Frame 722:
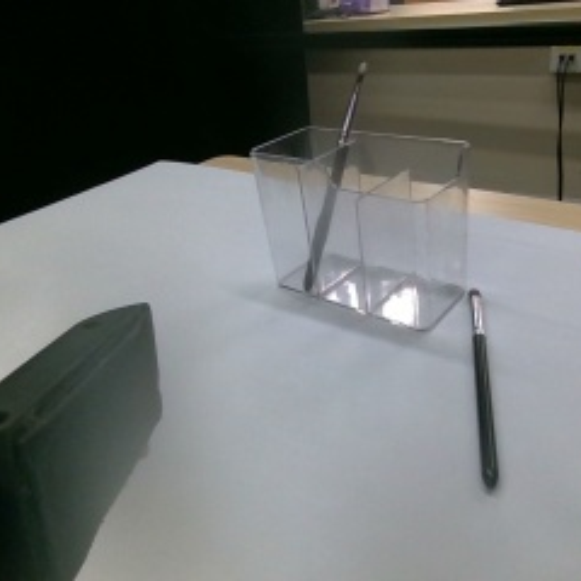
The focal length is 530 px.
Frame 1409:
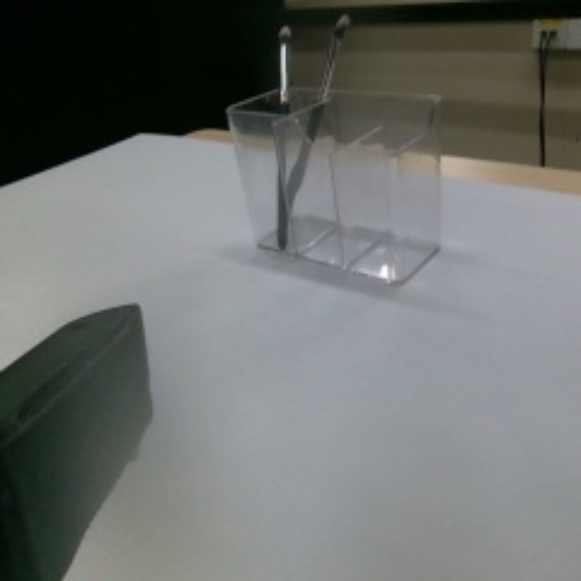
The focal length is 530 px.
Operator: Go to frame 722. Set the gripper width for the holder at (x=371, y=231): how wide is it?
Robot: 13.3 centimetres.
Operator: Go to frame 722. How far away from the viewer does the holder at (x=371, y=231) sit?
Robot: 30.0 centimetres.
